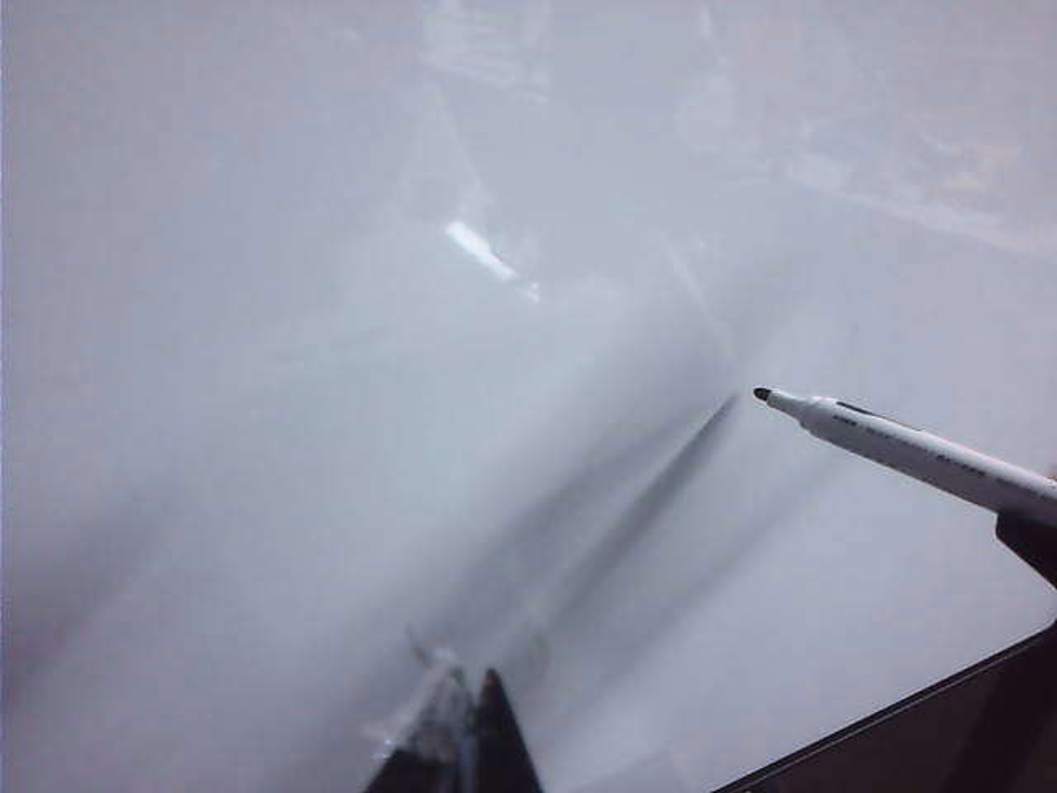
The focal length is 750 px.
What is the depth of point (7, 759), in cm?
24.5
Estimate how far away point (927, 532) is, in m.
0.407
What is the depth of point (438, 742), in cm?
8.6
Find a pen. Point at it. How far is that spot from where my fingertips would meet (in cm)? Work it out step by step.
Where the fingertips would meet: pixel (469, 698), depth ~ 9.5 cm
Pen: pixel (909, 451), depth ~ 23.0 cm
Ahead = object depth - fingertip depth = 23.0 - 9.5 = 13.5 cm
Right of the fingertips ~ 12.1 cm
Down from the fingertips ~ -2.2 cm
Total distance = sqrt(ahead**2 + right**2 + down**2) = sqrt(13.5**2 + 12.1**2 + (-2.2)**2) = 18.3 cm
